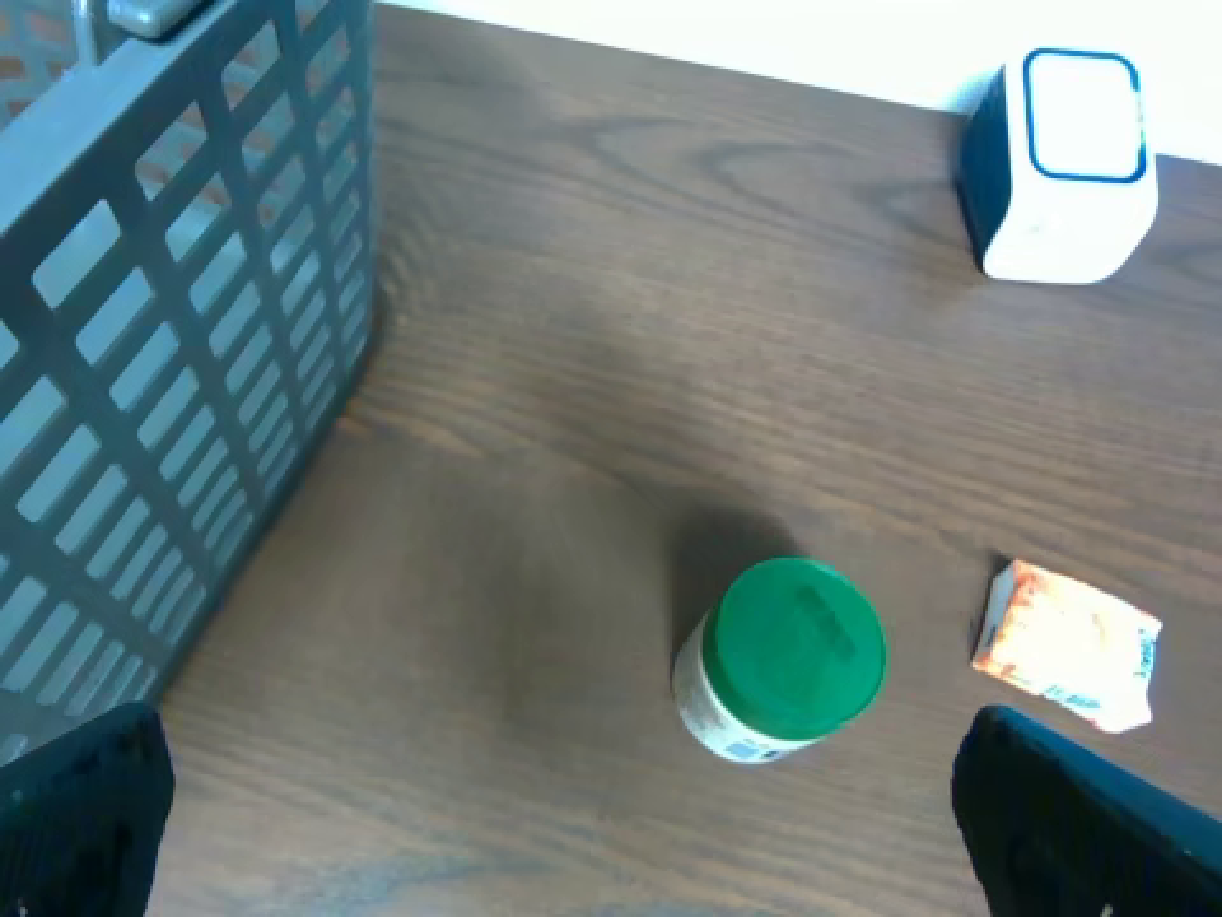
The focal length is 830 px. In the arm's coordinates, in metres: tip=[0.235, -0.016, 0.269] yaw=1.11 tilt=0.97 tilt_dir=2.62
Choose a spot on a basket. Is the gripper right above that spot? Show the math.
Basket: at (49, 403)
Going straight down, the gripper lands at: (490, 871)
Gap right in the image ≈ -0.112 m
Gap up in the image ≈ 0.087 m
Image right, in the arm's axes = (cos(yaw), sin(yaw)) = (cos(1.11), sin(1.11)) = (0.445, 0.896)
Image up, in the arm's axes = (-sin(yaw), cos(yaw)) = (-0.896, 0.445)
Move = gap right * image right + gap up * image up = -0.112 * (0.445, 0.896) + 0.087 * (-0.896, 0.445) = (-0.128, -0.062) m
New position = tip + move = (0.235, -0.016) + (-0.128, -0.062) = (0.107, -0.078) m
Distance to move = sqrt((-0.128)^2 + (-0.062)^2) = 0.142 m
Lined up (within 0.02 m)? 0.142 >= 0.02, so no
